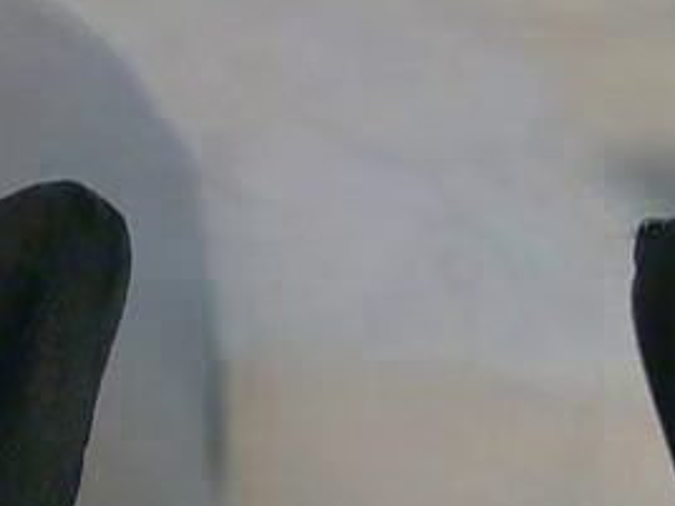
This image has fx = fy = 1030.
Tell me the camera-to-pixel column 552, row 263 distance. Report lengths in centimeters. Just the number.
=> 40.0
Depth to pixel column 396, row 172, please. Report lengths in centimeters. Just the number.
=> 45.1
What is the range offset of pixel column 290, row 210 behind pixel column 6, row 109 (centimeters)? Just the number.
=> 15.9
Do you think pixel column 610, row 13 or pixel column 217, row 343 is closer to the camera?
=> pixel column 217, row 343
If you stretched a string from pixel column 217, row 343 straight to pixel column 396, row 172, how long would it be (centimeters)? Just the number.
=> 11.5
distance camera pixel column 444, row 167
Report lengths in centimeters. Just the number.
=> 44.8
